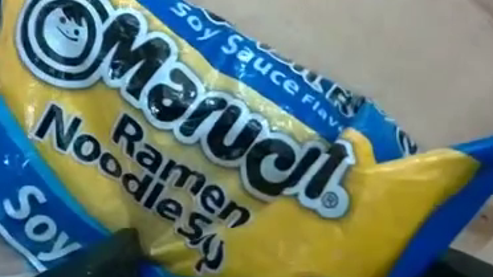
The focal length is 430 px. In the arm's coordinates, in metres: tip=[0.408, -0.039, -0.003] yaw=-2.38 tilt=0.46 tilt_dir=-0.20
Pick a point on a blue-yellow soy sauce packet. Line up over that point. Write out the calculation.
Blue-yellow soy sauce packet: at (211, 167)
Spot straight below the gripper: (277, 256)
Offset right in the image ~ -0.008 m
Offset up in the image ~ 0.021 m
Image right, in the arm's axes = (cos(yaw), sin(yaw)) = (cos(-2.38), sin(-2.38)) = (-0.724, -0.690)
Image up, in the arm's axes = (-sin(yaw), cos(yaw)) = (0.690, -0.724)
Move = offset right * image right + offset up * image up = -0.008 * (-0.724, -0.690) + 0.021 * (0.690, -0.724) = (0.020, -0.010) m
Goal = tip + move = (0.408, -0.039) + (0.020, -0.010) = (0.428, -0.049) m
Length of the move = sqrt(0.020**2 + (-0.010)**2) = 0.022 m
Lined up already (within 0.02 m)? 0.022 >= 0.02, so no
